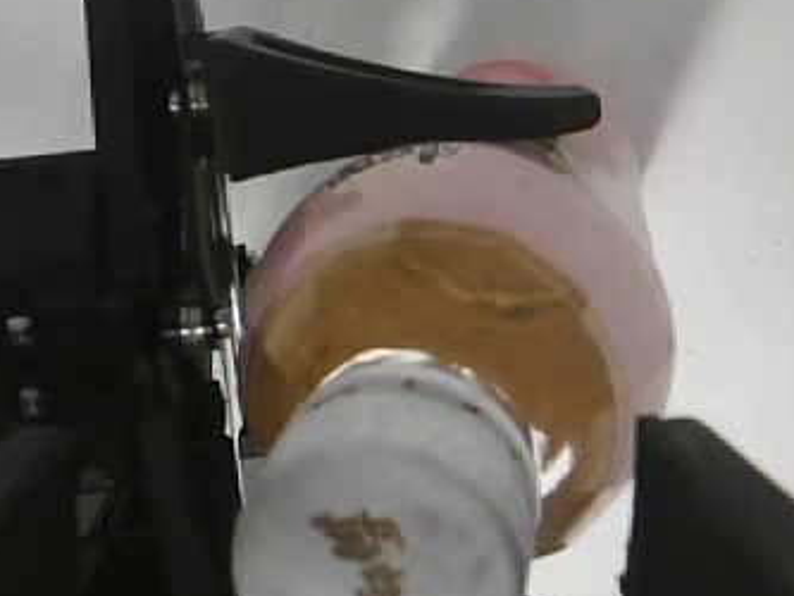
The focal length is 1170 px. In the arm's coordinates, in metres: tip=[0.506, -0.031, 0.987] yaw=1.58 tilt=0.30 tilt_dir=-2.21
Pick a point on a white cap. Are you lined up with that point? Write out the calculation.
White cap: at (387, 532)
Spot straight below the gripper: (356, 509)
Offset right in the image ≈ 0.005 m
Offset up in the image ≈ 0.003 m
Image right, in the arm's axes = (cos(yaw), sin(yaw)) = (cos(1.58), sin(1.58)) = (-0.009, 1.000)
Image up, in the arm's axes = (-sin(yaw), cos(yaw)) = (-1.000, -0.009)
Move = offset right * image right + offset up * image up = 0.005 * (-0.009, 1.000) + 0.003 * (-1.000, -0.009) = (-0.003, 0.005) m
New position = tip + move = (0.506, -0.031) + (-0.003, 0.005) = (0.503, -0.026) m
Distance to move = sqrt((-0.003)^2 + 0.005^2) = 0.006 m
Lined up (within 0.02 m)? 0.006 < 0.02, so yes
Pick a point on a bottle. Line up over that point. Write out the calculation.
Bottle: at (461, 342)
Spot straight below the gripper: (356, 509)
Offset right in the image ≈ 0.007 m
Offset up in the image ≈ 0.012 m
Image right, in the arm's axes = (cos(yaw), sin(yaw)) = (cos(1.58), sin(1.58)) = (-0.009, 1.000)
Image up, in the arm's axes = (-sin(yaw), cos(yaw)) = (-1.000, -0.009)
Move = offset right * image right + offset up * image up = 0.007 * (-0.009, 1.000) + 0.012 * (-1.000, -0.009) = (-0.012, 0.007) m
New position = tip + move = (0.506, -0.031) + (-0.012, 0.007) = (0.494, -0.024) m
Distance to move = sqrt((-0.012)^2 + 0.007^2) = 0.014 m
Lined up already (within 0.02 m)? 0.014 < 0.02, so yes
